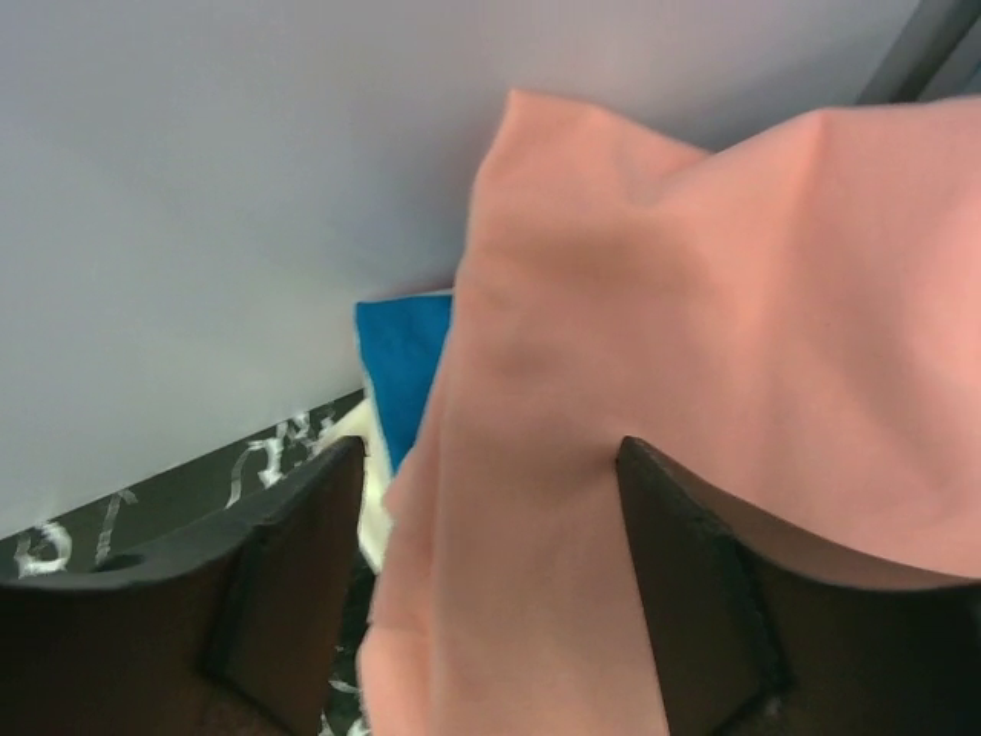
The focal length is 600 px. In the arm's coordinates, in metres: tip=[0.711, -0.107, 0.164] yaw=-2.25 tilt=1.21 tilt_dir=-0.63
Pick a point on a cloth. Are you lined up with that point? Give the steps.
Cloth: pixel (757, 307)
Going straight down, the gripper lands at: (491, 455)
Gap right in the picture ≈ 0.072 m
Gap up in the picture ≈ 0.039 m
Picture right, in the arm's axes = (cos(yaw), sin(yaw)) = (cos(-2.25), sin(-2.25)) = (-0.628, -0.778)
Picture up, in the arm's axes = (-sin(yaw), cos(yaw)) = (0.778, -0.628)
Move = gap right × picture right + gap up × picture up = 0.072 × (-0.628, -0.778) + 0.039 × (0.778, -0.628) = (-0.015, -0.081) m
Goal = tip + move = (0.711, -0.107) + (-0.015, -0.081) = (0.696, -0.188) m
Distance to move = √((-0.015)² + (-0.081)²) = 0.082 m
Lined up (within 0.02 m)? 0.082 ≥ 0.02, so no
